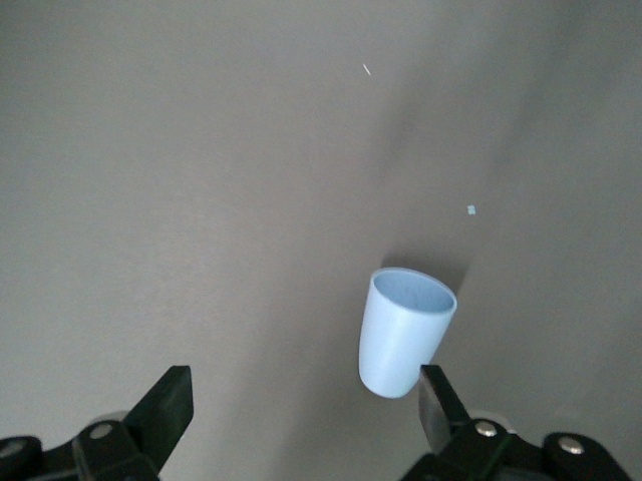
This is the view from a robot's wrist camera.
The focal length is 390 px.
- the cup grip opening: 7 centimetres
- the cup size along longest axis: 12 centimetres
